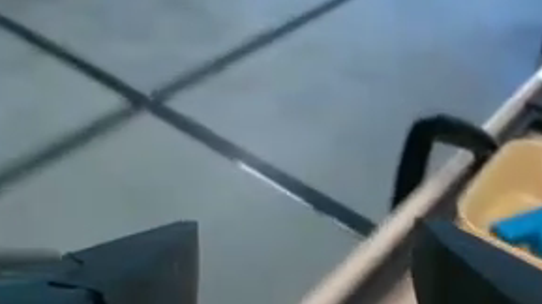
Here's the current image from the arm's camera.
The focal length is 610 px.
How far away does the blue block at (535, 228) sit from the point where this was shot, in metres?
I'd say 0.547 metres.
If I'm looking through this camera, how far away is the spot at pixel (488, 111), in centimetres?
I'd say 223.4 centimetres.
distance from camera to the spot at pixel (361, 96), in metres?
Around 2.297 metres.
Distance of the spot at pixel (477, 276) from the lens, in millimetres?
Looks like 81 millimetres.
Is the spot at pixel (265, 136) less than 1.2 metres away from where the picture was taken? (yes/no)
no
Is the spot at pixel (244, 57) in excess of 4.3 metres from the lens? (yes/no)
no
